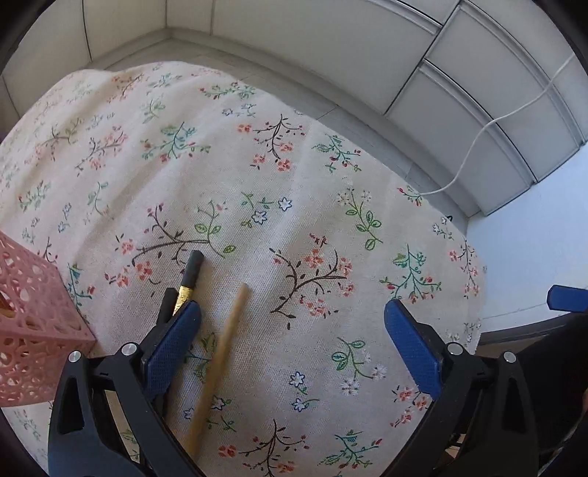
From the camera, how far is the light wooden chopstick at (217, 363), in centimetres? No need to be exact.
10 centimetres
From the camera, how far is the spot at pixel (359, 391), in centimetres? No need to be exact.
11 centimetres
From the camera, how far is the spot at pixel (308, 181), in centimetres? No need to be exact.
15 centimetres
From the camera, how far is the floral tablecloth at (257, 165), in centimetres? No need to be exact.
15 centimetres
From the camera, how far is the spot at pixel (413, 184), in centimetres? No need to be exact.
57 centimetres
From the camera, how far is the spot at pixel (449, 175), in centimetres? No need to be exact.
53 centimetres
